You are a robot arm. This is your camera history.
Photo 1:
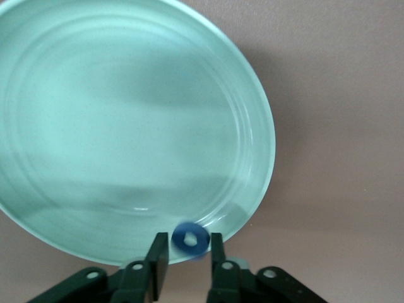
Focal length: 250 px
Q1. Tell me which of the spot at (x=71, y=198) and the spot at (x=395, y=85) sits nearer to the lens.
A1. The spot at (x=395, y=85)

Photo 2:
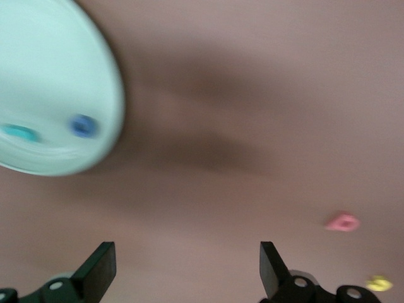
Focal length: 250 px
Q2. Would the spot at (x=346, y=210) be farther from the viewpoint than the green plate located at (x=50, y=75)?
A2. Yes

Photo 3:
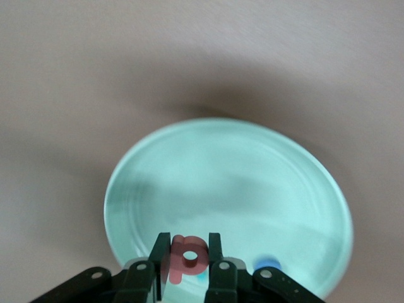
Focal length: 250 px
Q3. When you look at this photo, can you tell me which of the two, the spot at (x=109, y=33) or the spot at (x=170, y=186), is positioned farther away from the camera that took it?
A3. The spot at (x=170, y=186)

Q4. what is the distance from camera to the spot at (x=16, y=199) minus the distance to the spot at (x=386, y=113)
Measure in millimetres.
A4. 84 mm

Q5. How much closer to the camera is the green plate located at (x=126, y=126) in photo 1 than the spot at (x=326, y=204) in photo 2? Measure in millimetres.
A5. 138 mm

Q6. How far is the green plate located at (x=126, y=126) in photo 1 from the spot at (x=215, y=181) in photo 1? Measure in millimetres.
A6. 78 mm

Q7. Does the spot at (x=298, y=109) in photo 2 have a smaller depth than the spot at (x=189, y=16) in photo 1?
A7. No

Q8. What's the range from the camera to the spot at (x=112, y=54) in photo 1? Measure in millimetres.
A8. 150 mm

